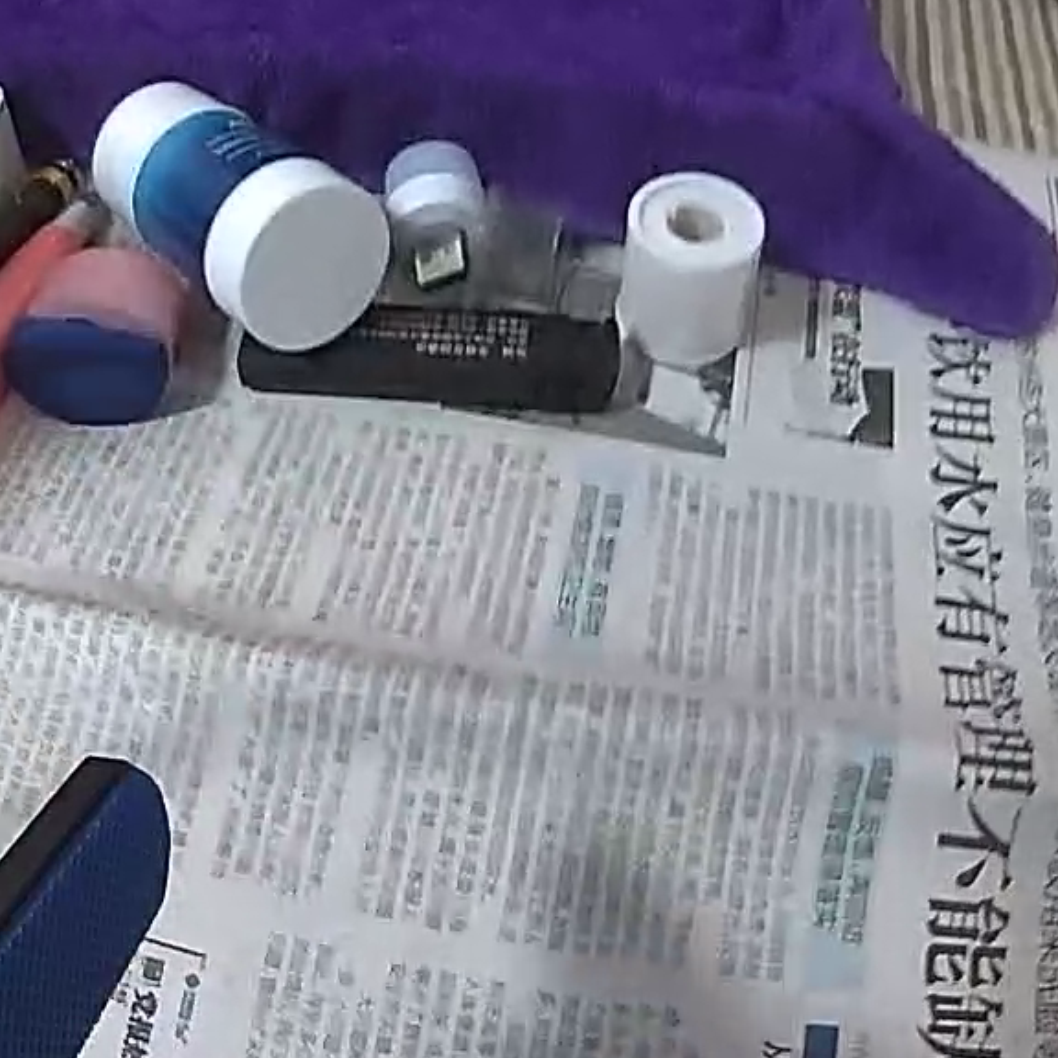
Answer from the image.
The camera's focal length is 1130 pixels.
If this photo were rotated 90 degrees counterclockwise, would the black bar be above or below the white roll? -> below
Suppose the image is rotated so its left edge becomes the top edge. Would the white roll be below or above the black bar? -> below
